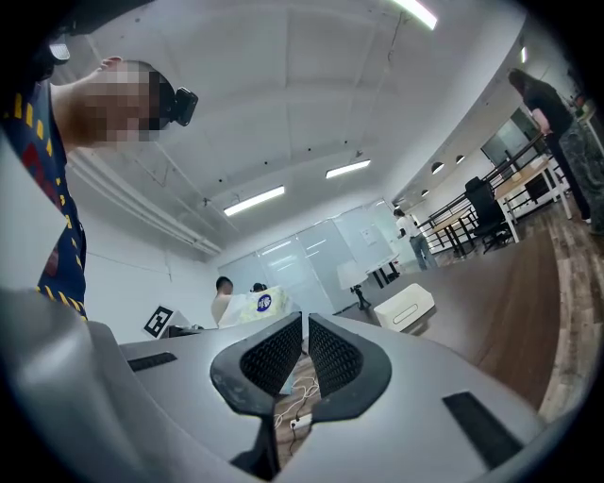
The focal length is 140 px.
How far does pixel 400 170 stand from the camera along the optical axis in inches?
128.28

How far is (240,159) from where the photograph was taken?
245.8cm

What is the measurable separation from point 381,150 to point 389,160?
38.5cm

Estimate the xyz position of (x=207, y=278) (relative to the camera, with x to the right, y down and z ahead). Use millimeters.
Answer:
(-2216, 809, 2908)

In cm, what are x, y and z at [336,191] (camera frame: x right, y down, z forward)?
(97.9, -154.6, 398.4)

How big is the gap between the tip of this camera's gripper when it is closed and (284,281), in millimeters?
3201

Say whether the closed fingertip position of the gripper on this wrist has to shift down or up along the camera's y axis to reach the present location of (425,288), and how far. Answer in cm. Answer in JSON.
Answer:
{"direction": "down", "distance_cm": 20.0}

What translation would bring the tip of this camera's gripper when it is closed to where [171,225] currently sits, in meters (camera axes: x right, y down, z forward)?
(-2.105, -0.341, 1.703)

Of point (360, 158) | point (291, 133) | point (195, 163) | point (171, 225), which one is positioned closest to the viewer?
point (171, 225)

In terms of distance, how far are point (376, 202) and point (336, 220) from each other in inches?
58.88

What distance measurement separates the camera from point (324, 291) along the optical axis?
3137 millimetres

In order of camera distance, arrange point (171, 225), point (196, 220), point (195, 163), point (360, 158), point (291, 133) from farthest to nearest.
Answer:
1. point (360, 158)
2. point (196, 220)
3. point (291, 133)
4. point (195, 163)
5. point (171, 225)

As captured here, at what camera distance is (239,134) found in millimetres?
2009

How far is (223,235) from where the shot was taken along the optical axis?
135.49 inches

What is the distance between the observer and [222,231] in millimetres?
3465

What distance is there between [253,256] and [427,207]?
779.2cm

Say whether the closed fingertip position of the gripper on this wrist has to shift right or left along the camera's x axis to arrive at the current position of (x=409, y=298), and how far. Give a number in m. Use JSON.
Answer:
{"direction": "right", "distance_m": 0.443}

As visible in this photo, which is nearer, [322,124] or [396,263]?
[322,124]

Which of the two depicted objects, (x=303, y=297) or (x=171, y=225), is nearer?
(x=171, y=225)

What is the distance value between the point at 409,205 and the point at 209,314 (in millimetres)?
8588

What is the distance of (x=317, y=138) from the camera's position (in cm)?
274.6

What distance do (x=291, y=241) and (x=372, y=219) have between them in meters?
2.346

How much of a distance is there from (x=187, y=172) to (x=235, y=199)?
109.7 centimetres

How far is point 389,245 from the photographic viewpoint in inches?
139.47

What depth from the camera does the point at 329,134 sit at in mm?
2752

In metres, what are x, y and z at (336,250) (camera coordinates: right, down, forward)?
(0.821, 0.163, 3.449)

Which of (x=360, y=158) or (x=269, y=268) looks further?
(x=360, y=158)
